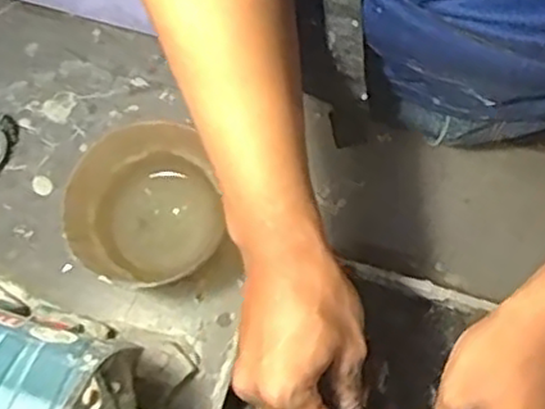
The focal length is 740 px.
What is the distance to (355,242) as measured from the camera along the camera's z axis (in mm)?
616

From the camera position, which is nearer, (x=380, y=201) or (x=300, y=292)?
(x=300, y=292)

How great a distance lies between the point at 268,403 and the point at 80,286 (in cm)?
24.4

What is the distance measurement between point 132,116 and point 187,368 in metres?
0.22

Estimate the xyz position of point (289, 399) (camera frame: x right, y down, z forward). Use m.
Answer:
(0.010, 0.107, 0.422)

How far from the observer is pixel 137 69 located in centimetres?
66.1

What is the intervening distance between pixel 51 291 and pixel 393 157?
29.8cm

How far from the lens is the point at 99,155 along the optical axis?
1.841ft

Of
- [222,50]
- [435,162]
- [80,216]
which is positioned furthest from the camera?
[435,162]

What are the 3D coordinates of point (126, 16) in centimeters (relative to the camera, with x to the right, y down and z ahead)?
(-28.7, -37.3, 146.6)

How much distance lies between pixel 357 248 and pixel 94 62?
28.5cm

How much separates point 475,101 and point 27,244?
1.228ft

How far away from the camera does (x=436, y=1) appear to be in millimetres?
350

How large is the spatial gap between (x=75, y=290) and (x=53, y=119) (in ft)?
0.49

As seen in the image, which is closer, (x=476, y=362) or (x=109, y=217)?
(x=476, y=362)

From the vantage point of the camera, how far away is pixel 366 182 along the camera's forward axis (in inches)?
24.56

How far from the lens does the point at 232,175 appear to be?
428mm

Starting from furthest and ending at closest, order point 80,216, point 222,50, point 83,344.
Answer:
point 80,216 > point 83,344 > point 222,50

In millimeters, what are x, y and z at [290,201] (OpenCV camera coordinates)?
(11, -2, 432)

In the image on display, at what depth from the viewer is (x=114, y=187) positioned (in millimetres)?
595

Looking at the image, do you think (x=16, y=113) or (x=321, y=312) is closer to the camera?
(x=321, y=312)

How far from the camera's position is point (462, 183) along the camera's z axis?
0.61m

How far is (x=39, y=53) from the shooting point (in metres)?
0.67
